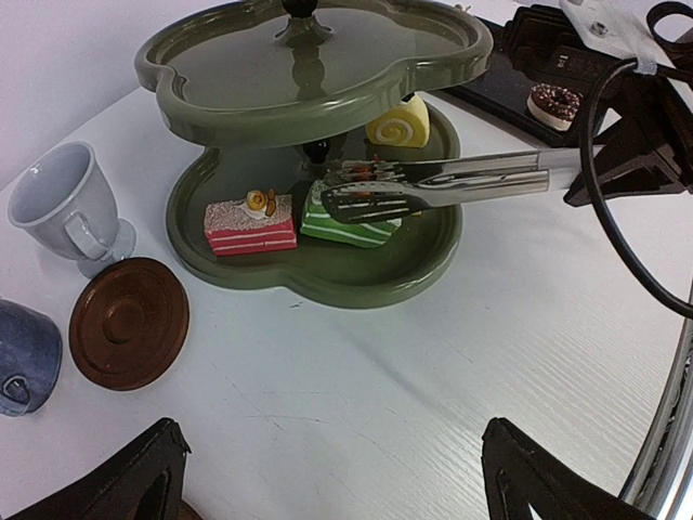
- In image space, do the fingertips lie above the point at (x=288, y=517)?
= Yes
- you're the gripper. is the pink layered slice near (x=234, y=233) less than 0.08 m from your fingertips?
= No
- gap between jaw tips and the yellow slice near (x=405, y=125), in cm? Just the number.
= 28.6
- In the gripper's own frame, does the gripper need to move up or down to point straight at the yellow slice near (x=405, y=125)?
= up
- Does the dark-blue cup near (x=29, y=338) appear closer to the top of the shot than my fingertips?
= Yes
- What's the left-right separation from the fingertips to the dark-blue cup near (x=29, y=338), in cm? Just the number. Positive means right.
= -23.6
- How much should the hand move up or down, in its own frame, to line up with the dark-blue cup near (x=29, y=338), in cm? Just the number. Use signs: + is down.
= 6.1
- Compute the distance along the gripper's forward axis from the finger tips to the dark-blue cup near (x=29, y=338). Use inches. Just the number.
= 3.9
